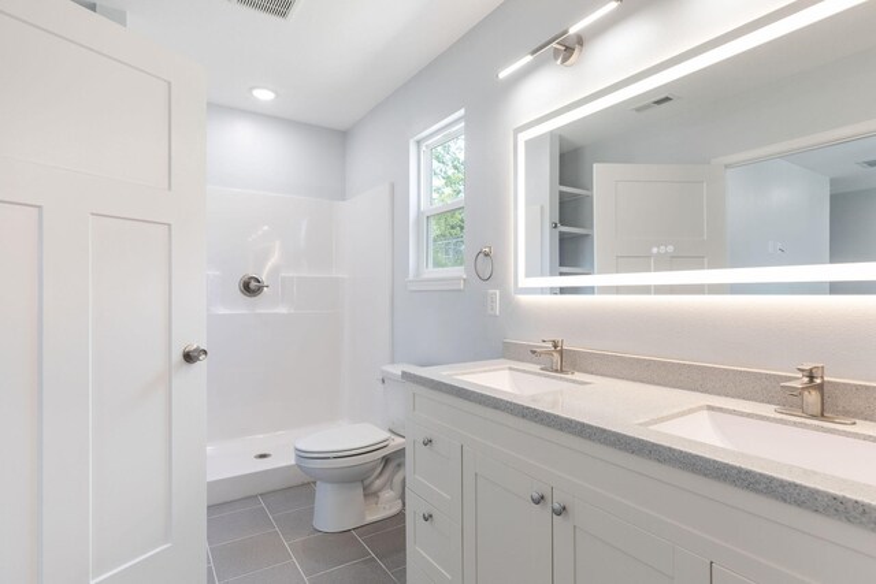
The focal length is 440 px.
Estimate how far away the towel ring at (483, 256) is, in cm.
206.9
